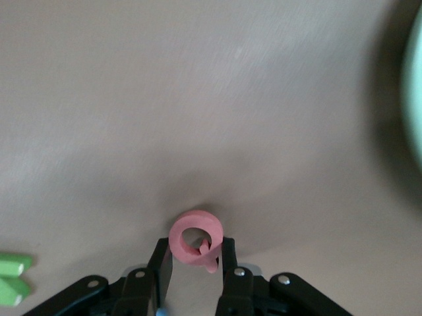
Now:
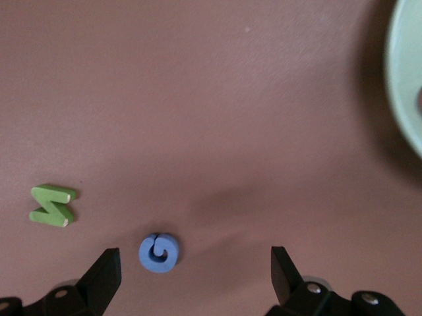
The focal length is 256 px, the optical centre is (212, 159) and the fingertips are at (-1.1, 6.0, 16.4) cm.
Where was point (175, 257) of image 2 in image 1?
out of view
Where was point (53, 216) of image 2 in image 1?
[0, 293]
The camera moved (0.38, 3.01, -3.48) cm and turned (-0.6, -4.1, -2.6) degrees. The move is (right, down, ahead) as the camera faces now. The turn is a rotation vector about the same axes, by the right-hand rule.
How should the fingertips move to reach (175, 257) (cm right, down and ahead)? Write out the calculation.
Match in image 1: out of view, so can't triangulate
Estimated depth ≈ 20.1 cm
Right of the camera = (x − centre x) × depth / focal length = (175 − 212) × 20.1 / 256 = -2.9 cm
Down from the camera = (y − centre y) × depth / focal length = (257 − 159) × 20.1 / 256 = 7.7 cm
From the fingertips = (right, down, depth) − fingertips = (-2.9, 7.7, 20.1) − (-1.1, 6.0, 16.4) = (-1.8, 1.7, 3.7) cm
Between the fingers? no
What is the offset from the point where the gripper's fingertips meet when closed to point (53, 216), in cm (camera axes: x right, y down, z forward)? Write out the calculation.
Match in image 1: (0, 293)
Lens distortion: small
Without the rotation = (0, 293) rotated by (0.6, 4.1, 2.6) degrees = (25, 274)
Disparity in y = 274 − 216 = 58 px
Pixels from centre = 274 − 159 = 115 px
Depth = (focal length × move down − pixels from centre × move ahead) / disparity = (256 × 3.01 − 115 × (-3.48)) / 58 = (770.56 − (-400.2)) / 58 = 1170.76 / 58 = 20.2 cm
Right of the camera ≈ -12.7 cm
Down from the camera ≈ 4.6 cm
From the fingertips = (right, down, depth) − fingertips = (-12.7, 4.6, 20.2) − (-1.1, 6.0, 16.4) = (-11.6, -1.4, 3.8) cm
Between the fingers? no
